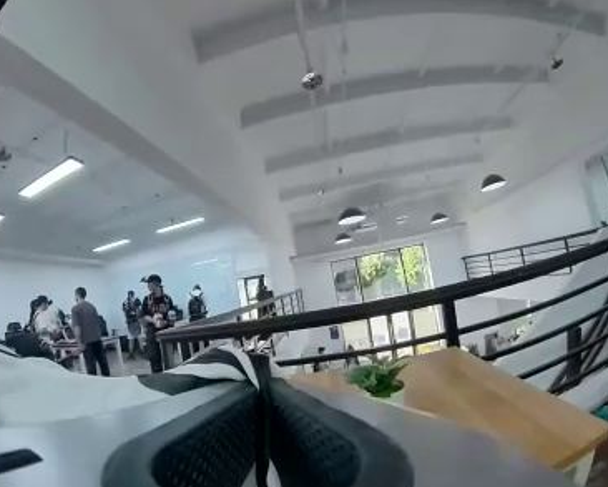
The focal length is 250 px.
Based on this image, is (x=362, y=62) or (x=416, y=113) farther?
(x=416, y=113)

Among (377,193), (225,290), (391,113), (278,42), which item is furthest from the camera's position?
(377,193)

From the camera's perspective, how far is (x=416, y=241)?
6.821 m

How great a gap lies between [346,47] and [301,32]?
1.483ft

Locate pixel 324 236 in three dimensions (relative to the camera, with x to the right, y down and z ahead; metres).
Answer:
(0.562, -0.181, 6.844)

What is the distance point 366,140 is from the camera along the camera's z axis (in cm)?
475.9

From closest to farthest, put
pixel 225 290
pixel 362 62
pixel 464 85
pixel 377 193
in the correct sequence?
pixel 362 62
pixel 464 85
pixel 225 290
pixel 377 193

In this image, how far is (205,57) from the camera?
212.6 centimetres

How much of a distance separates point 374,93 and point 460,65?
1457 mm

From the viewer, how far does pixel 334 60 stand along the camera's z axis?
2.766 metres

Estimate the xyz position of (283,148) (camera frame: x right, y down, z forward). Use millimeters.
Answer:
(-366, -1799, 4637)

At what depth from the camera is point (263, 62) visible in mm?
2607

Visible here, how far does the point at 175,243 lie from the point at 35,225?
11.497 feet

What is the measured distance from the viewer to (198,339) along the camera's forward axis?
1.229 meters

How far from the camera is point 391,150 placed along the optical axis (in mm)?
5106

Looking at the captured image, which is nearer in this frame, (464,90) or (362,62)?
(362,62)

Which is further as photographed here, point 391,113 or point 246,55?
point 391,113

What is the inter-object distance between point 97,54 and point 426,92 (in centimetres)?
430.9

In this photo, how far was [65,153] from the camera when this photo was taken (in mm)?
2665

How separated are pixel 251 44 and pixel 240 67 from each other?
552 millimetres

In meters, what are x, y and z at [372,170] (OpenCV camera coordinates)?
(1.641, -1.719, 5.870)

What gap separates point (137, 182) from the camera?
4.276 meters

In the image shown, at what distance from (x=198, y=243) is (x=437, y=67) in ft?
19.366
